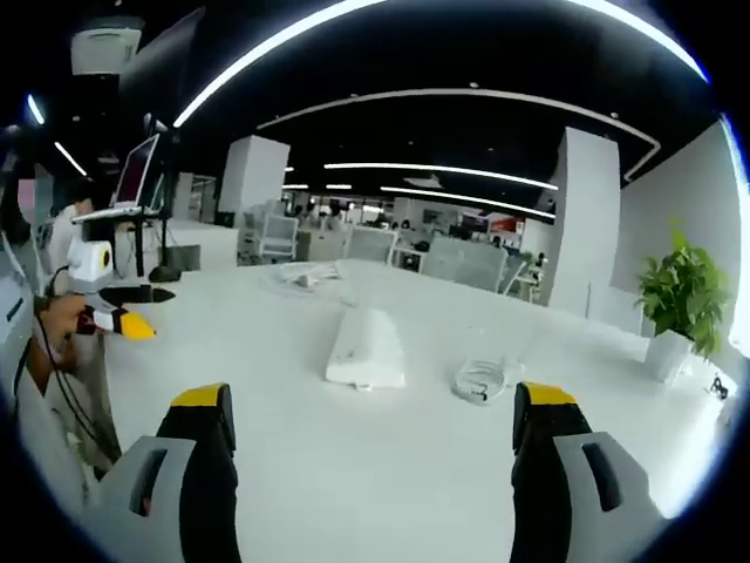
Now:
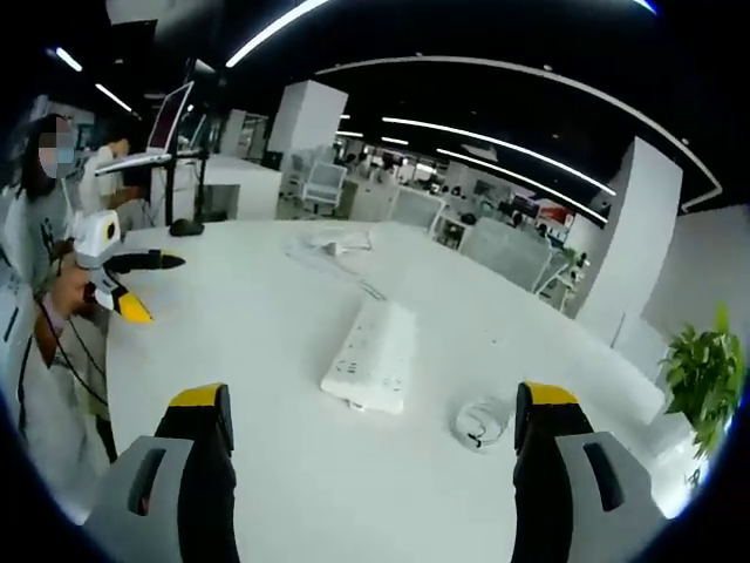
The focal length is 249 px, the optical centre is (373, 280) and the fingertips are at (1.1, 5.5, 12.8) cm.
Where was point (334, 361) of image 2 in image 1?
[332, 355]
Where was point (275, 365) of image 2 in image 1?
[276, 366]
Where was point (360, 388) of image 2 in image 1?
[362, 371]
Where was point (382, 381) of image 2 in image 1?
[380, 363]
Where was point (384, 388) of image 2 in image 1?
[384, 369]
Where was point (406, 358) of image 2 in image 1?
[396, 346]
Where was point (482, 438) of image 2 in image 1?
[486, 392]
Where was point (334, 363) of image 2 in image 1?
[332, 356]
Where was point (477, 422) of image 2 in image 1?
[477, 383]
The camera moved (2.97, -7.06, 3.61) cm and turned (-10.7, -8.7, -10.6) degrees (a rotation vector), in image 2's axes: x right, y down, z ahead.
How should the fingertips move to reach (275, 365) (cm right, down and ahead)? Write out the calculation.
Same point in image 1: (276, 366)
Lens distortion: small
With the camera's turn undone = (276, 366) rotated by (10.7, 8.7, 10.6) degrees = (311, 300)
Parallax in y = 300 − 365 = -65 px
Pixels from centre = 300 − 280 = 20 px
Depth = (focal length × move down − pixels from centre × move ahead) ÷ parallax = (249 × (-7.06) − 20 × 3.61) ÷ (-65) = (-1757.94 − 72.2) ÷ (-65) = -1830.14 ÷ (-65) = 28.2 cm
Right of the camera ≈ -12.3 cm
Down from the camera ≈ 10.6 cm
Offset = (right, down, depth) − fingertips = (-12.3, 10.6, 28.2) − (1.1, 5.5, 12.8) = (-13.4, 5.1, 15.4) cm
Would closing now pinch that exact spot? no
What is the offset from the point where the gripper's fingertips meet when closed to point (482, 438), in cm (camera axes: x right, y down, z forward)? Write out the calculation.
Same point in image 1: (486, 392)
Lens distortion: too large to triangulate
Depth ≈ 23.6 cm
Right of the camera ≈ 13.1 cm
Down from the camera ≈ 19.1 cm
Offset = (right, down, depth) − fingertips = (13.1, 19.1, 23.6) − (1.1, 5.5, 12.8) = (12.0, 13.6, 10.8) cm
Would closing now pinch that exact spot? no
